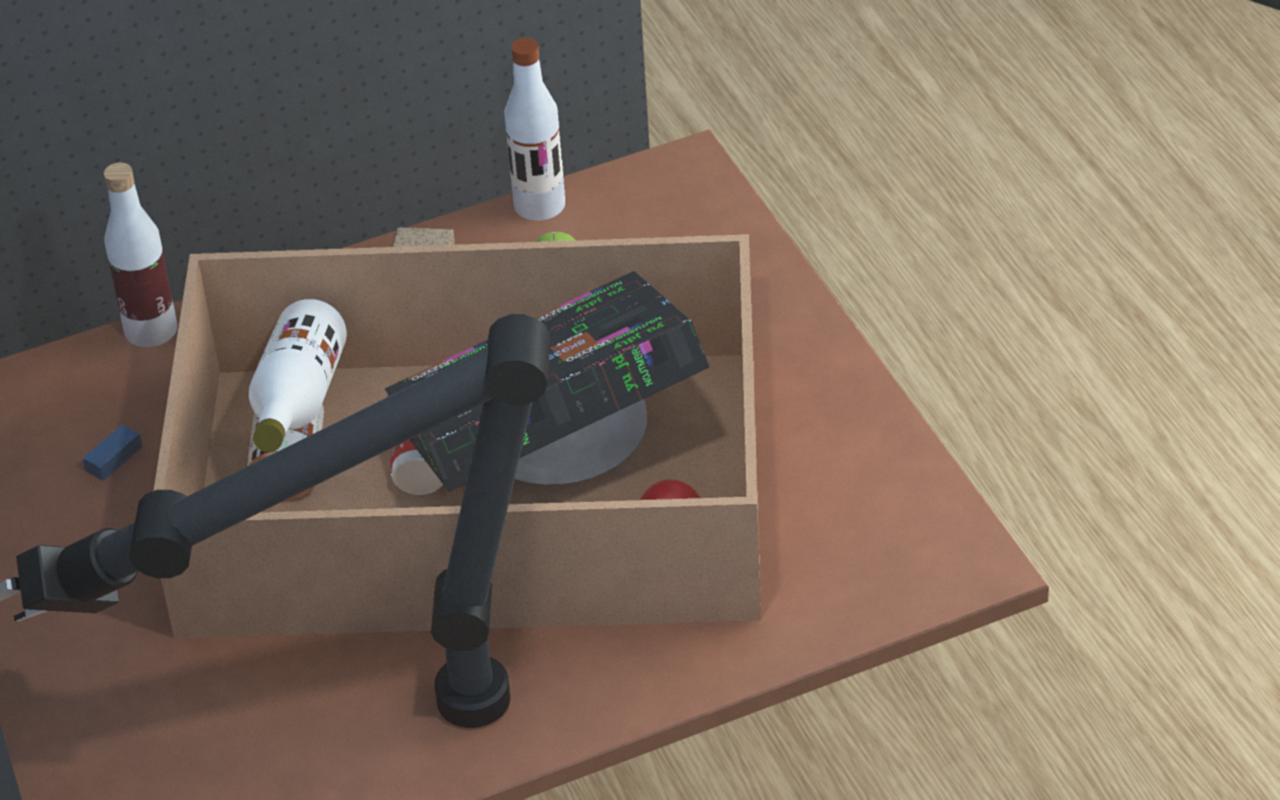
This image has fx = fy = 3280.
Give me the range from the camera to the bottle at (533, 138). 3.71 m.
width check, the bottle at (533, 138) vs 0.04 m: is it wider Yes.
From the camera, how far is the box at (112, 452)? 3.53 m.
